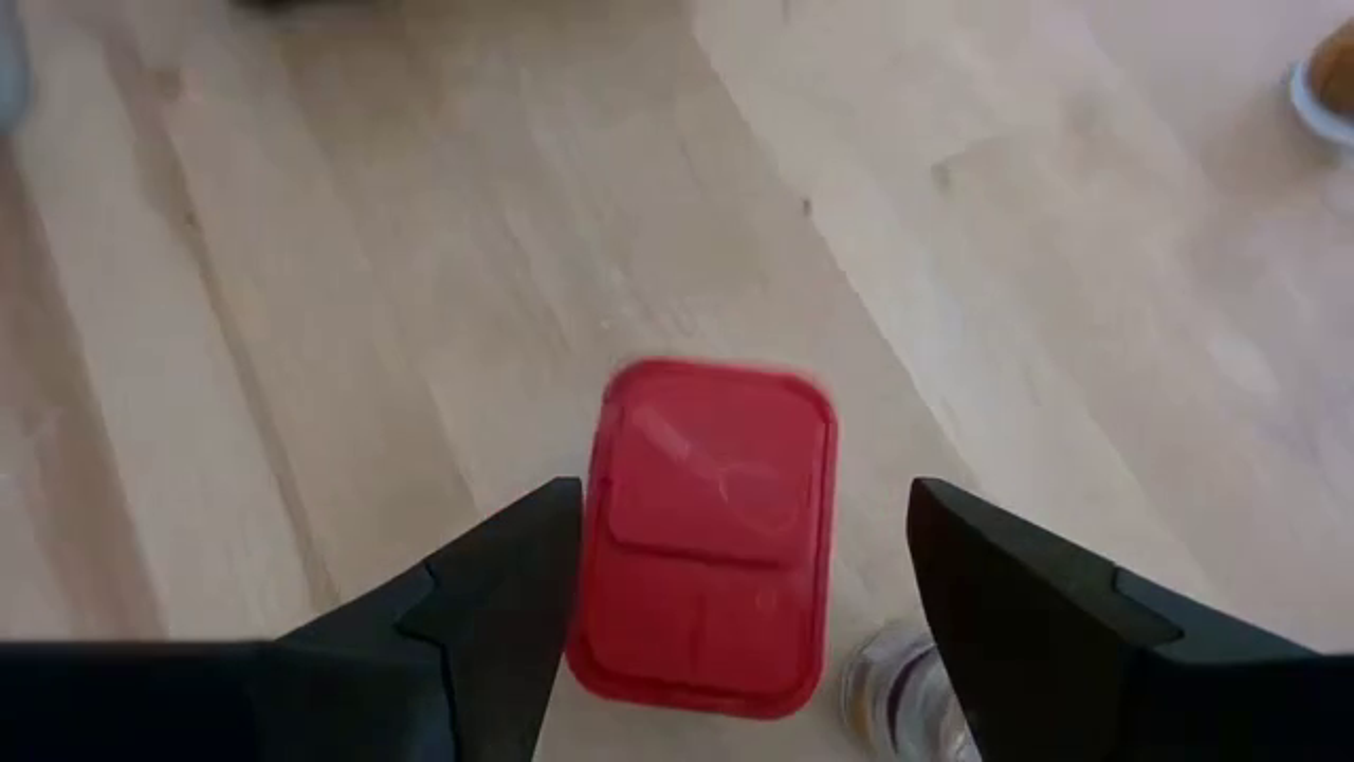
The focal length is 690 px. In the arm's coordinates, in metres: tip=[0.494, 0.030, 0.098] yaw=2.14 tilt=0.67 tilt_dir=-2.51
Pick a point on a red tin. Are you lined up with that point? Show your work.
Red tin: pixel (705, 530)
Where the gripper would land if lowered straight down: (741, 515)
Gap right in the picture ≈ -0.007 m
Gap up in the picture ≈ -0.003 m
Picture right, in the arm's axes = (cos(yaw), sin(yaw)) = (cos(2.14), sin(2.14)) = (-0.539, 0.842)
Picture up, in the arm's axes = (-sin(yaw), cos(yaw)) = (-0.842, -0.539)
Move = gap right × picture right + gap up × picture up = -0.007 × (-0.539, 0.842) + (-0.003) × (-0.842, -0.539) = (0.006, -0.004) m
New position = tip + move = (0.494, 0.030) + (0.006, -0.004) = (0.500, 0.026) m
Distance to move = √(0.006² + (-0.004)²) = 0.007 m
Lined up (within 0.02 m)? 0.007 < 0.02, so yes
